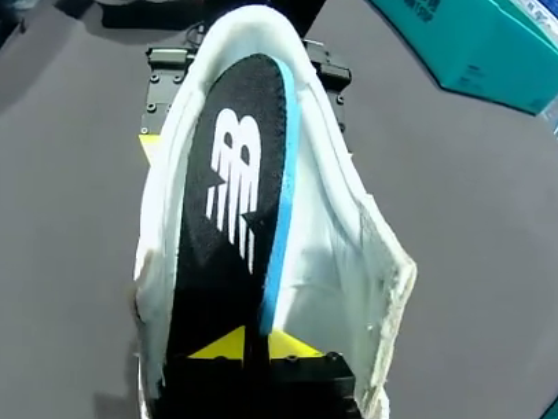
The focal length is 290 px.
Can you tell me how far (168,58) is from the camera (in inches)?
6.01

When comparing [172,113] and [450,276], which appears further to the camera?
[450,276]

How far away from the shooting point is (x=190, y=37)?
0.16 metres

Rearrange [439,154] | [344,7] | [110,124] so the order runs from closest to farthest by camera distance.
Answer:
[110,124] → [439,154] → [344,7]

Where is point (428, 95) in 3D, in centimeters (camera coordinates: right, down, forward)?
(17.6, -13.4, 29.2)

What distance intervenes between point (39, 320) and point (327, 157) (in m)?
0.20

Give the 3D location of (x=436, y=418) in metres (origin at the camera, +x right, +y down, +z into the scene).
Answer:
(0.119, 0.148, 0.148)

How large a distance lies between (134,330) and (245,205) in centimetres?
11.2

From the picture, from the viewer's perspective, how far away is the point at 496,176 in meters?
0.26

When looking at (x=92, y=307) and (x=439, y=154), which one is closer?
(x=92, y=307)

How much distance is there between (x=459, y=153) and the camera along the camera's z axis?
259 millimetres

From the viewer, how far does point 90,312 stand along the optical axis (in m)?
0.14

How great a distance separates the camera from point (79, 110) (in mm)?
208

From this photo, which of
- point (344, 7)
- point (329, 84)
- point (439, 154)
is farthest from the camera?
point (344, 7)

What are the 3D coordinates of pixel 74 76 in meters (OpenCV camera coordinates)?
(-0.209, -0.144, 0.226)

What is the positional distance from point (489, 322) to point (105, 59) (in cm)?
44.7

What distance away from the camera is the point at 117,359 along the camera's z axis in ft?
0.45

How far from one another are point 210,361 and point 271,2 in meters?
0.17

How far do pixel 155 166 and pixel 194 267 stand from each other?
0.04 meters

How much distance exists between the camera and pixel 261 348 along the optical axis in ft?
0.30

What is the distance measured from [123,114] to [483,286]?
0.34 m

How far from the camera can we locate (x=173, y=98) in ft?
0.50

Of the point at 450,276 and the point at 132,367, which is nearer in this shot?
the point at 132,367
